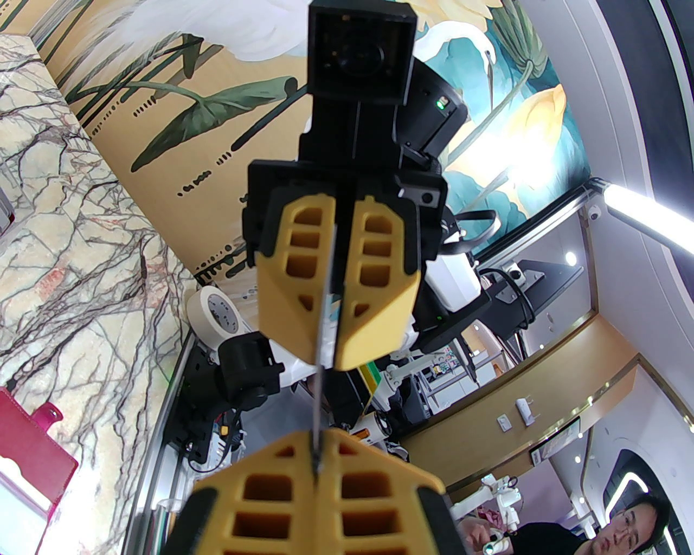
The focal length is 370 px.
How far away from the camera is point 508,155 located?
2.213 feet

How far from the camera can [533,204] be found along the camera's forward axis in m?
0.721

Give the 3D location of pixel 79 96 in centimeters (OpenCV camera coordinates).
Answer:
(-48.3, -34.9, 55.6)

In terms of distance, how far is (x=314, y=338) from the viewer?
0.111m

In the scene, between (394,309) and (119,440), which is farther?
(119,440)

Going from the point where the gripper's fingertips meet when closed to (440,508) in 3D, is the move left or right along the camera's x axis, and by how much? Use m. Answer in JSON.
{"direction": "right", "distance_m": 0.028}

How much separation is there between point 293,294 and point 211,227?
623 millimetres

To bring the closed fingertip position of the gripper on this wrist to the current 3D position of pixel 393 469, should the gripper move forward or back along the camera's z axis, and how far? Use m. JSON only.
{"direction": "back", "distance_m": 0.025}

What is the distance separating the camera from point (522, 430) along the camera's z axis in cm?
248.5

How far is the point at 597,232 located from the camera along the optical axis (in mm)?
2179

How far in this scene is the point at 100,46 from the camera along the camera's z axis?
521 mm

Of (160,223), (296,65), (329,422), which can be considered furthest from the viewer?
(329,422)

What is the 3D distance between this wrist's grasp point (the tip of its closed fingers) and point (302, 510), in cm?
3.7

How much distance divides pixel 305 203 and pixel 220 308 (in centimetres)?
53.2

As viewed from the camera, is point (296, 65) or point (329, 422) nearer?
point (296, 65)

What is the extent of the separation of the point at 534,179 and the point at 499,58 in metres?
0.286

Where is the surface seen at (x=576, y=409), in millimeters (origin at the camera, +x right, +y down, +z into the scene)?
(2277, 1242, 2285)

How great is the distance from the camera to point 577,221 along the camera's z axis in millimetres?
2428

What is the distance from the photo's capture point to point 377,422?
0.860 m

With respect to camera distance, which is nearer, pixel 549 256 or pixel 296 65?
pixel 296 65

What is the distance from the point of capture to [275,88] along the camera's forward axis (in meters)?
0.606

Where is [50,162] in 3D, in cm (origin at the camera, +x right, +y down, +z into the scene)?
(-40.2, -15.9, 41.7)

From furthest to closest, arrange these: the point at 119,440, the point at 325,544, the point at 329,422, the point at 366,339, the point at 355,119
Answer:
the point at 329,422, the point at 119,440, the point at 355,119, the point at 366,339, the point at 325,544

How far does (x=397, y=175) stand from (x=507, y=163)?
2.179 feet

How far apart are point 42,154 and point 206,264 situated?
1.341 ft

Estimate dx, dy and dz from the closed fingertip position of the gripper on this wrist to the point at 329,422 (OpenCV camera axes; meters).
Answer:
(0.042, 0.342, 0.752)

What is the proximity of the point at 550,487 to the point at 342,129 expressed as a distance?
4.988 m
